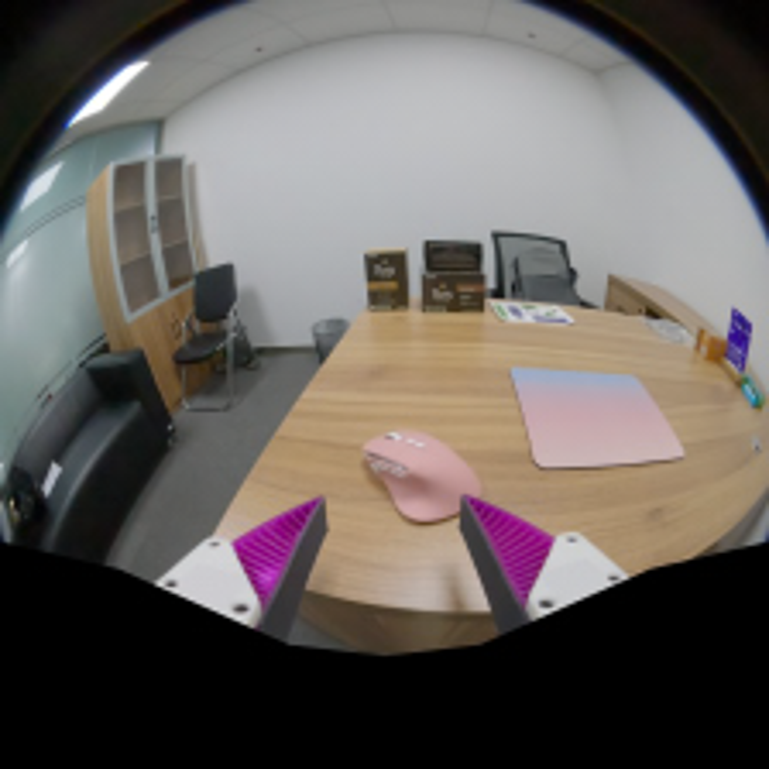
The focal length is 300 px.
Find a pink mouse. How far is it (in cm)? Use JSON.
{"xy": [423, 475], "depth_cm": 24.3}
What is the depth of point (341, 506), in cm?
26.3
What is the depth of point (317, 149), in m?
1.429
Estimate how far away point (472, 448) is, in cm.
31.5
